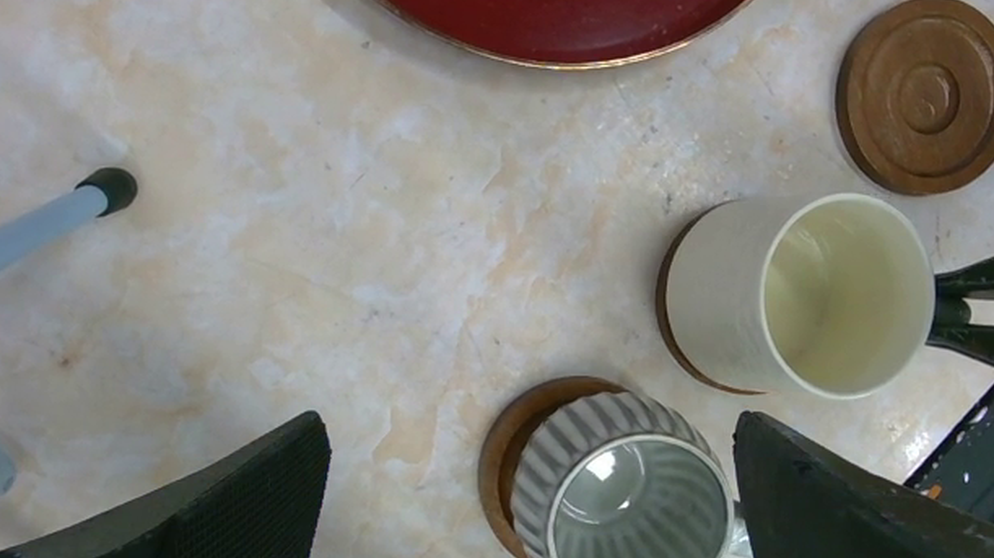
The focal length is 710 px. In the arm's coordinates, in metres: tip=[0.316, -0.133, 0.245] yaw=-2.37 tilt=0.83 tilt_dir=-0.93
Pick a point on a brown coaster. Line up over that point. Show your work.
Brown coaster: pixel (928, 72)
Where the gripper would land: (470, 354)
Gap right in the picture ≈ 0.260 m
Gap up in the picture ≈ 0.161 m
Picture right, in the arm's axes = (cos(yaw), sin(yaw)) = (cos(-2.37), sin(-2.37)) = (-0.717, -0.697)
Picture up, in the arm's axes = (-sin(yaw), cos(yaw)) = (0.697, -0.717)
Move = gap right * picture right + gap up * picture up = 0.260 * (-0.717, -0.697) + 0.161 * (0.697, -0.717) = (-0.074, -0.297) m
Goal = tip + move = (0.316, -0.133) + (-0.074, -0.297) = (0.242, -0.430) m
Length of the move = sqrt((-0.074)^2 + (-0.297)^2) = 0.306 m
Already lined up (within 0.02 m)? 0.306 >= 0.02, so no
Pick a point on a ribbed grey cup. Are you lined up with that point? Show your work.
Ribbed grey cup: pixel (632, 555)
Where the gripper would land: (470, 354)
Gap right in the picture ≈ 0.081 m
Gap up in the picture ≈ -0.101 m
Picture right, in the arm's axes = (cos(yaw), sin(yaw)) = (cos(-2.37), sin(-2.37)) = (-0.717, -0.697)
Picture up, in the arm's axes = (-sin(yaw), cos(yaw)) = (0.697, -0.717)
Move = gap right * picture right + gap up * picture up = 0.081 * (-0.717, -0.697) + (-0.101) * (0.697, -0.717) = (-0.128, 0.016) m
Goal = tip + move = (0.316, -0.133) + (-0.128, 0.016) = (0.188, -0.117) m
Length of the move = sqrt((-0.128)^2 + 0.016^2) = 0.129 m
Lined up (within 0.02 m)? 0.129 >= 0.02, so no
